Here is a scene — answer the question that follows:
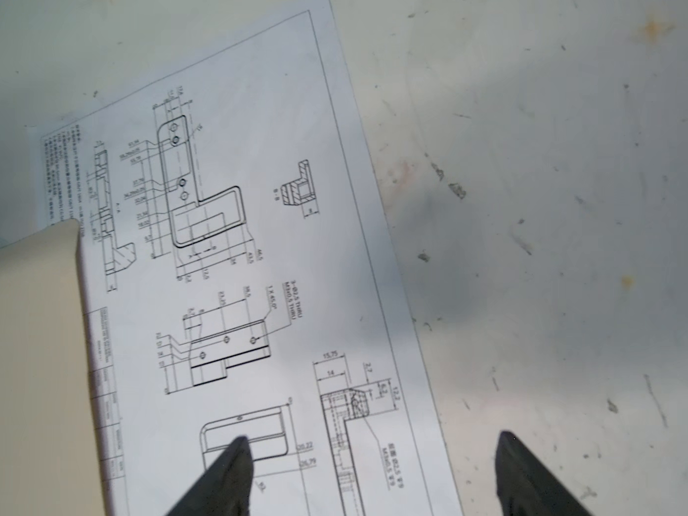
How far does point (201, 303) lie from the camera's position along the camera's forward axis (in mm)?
180

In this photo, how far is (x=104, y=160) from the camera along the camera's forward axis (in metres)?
0.212

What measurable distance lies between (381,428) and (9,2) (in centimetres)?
37.0

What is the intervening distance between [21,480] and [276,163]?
8.52 inches

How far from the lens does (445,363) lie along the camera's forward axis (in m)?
0.141

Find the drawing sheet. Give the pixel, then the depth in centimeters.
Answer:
(245, 258), 17.5 centimeters

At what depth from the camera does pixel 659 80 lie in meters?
0.130

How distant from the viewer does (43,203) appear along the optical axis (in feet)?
0.729

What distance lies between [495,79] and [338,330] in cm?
13.2

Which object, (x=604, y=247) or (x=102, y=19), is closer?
(x=604, y=247)

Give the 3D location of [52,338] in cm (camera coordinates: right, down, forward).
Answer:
(-16.8, 4.4, 20.5)

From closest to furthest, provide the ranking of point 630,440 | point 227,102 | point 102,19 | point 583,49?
point 630,440 → point 583,49 → point 227,102 → point 102,19

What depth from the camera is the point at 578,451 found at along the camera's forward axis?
12.3 cm

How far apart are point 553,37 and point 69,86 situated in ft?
0.936

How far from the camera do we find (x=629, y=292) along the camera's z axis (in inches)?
4.88

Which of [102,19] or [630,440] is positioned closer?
[630,440]

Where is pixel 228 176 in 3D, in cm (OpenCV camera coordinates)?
(-6.2, -4.1, 18.5)

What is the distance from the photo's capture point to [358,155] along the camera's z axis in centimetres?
16.5
